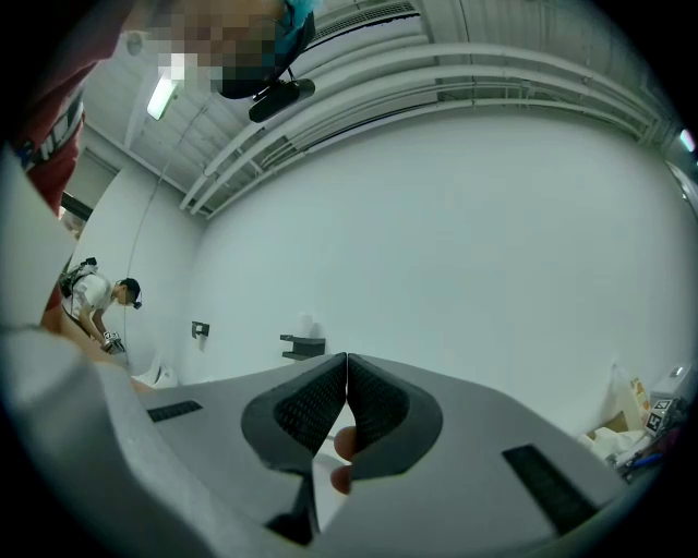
- Range to pixel (x=315, y=255)?
- ~32.3 in
- closer to camera: pixel (x=462, y=174) or pixel (x=240, y=230)?
- Pixel (x=462, y=174)
- which is nearer, pixel (x=442, y=243) or pixel (x=430, y=366)
- Pixel (x=430, y=366)
- Pixel (x=376, y=210) vs pixel (x=296, y=370), which is nearer the lens?
- Pixel (x=296, y=370)
